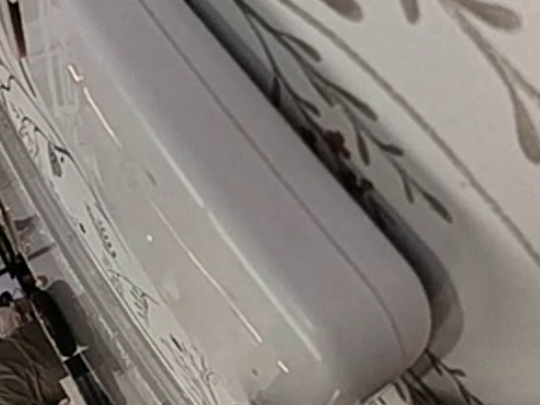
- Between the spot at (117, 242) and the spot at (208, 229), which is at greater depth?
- the spot at (117, 242)
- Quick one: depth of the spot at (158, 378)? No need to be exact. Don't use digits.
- thirty centimetres
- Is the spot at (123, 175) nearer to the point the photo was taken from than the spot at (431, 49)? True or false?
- false
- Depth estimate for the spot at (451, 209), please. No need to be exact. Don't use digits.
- seven centimetres
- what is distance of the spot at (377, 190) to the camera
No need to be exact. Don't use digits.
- eight centimetres
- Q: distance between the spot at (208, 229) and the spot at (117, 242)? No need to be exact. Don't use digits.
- sixteen centimetres
